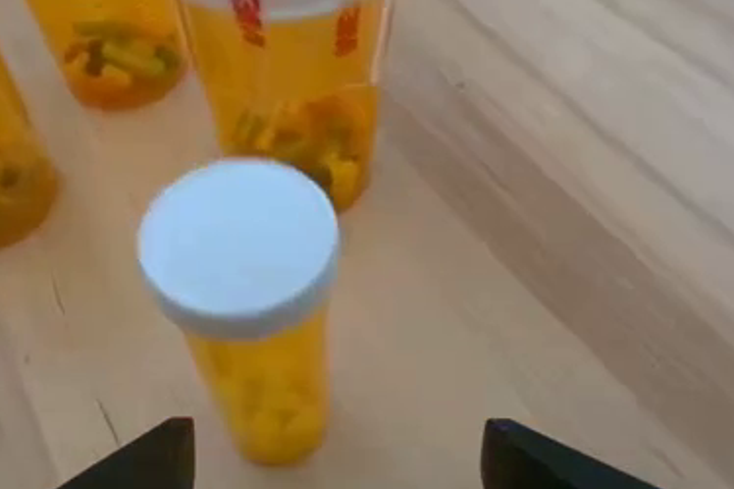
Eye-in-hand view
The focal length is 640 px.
Prompt: Seen from my wrist camera, is the white cap near x=240, y=224 above or below my line, and how far?
A) 40 millimetres up
B) 40 millimetres down
Response: A)

Prompt: Should the TCP slide left or right to align with the white cap near x=240, y=224?
A) right
B) left
Response: B)

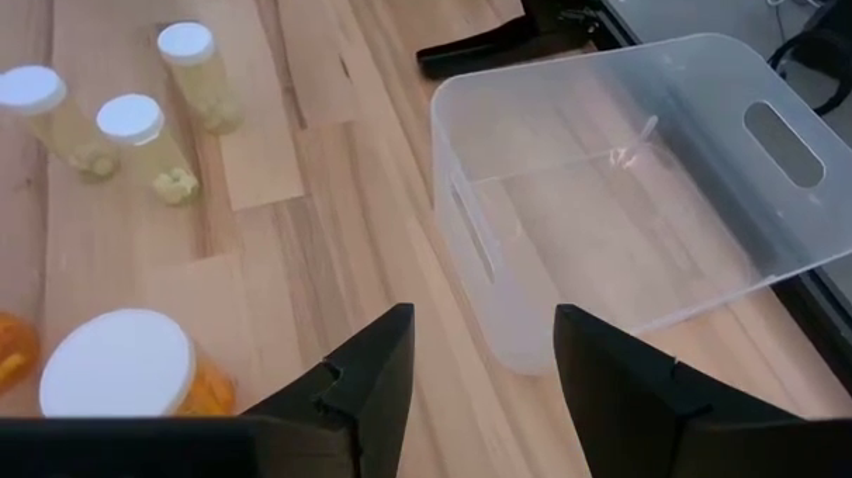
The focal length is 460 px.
Prompt: Seen from my wrist camera, is the slim bottle near x=130, y=115 above or below my line, and how far?
A) 38 millimetres up
B) 38 millimetres down
Response: A)

Prompt: Should the TCP slide left or right to align with the slim bottle near x=130, y=115?
A) left
B) right
Response: A)

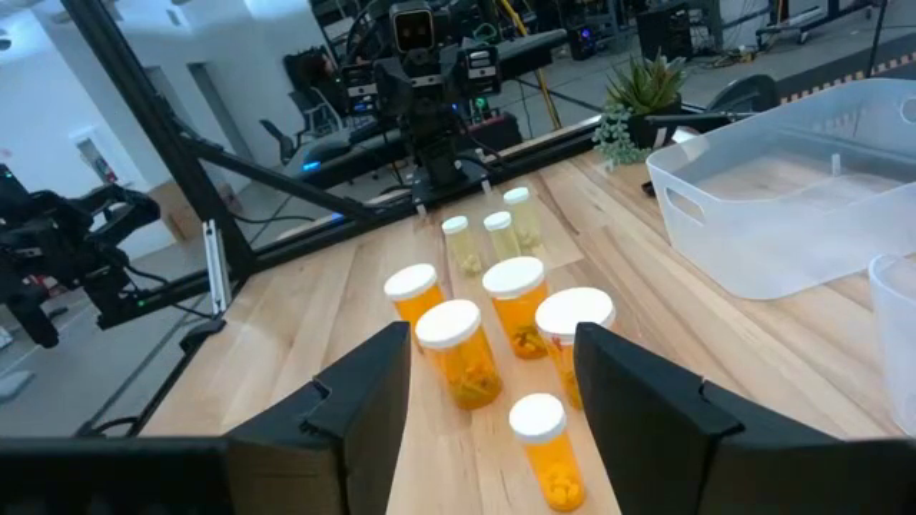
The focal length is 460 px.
Prompt: Should the TCP slide left or right to align with the round white cap near x=411, y=281?
A) right
B) left
Response: B)

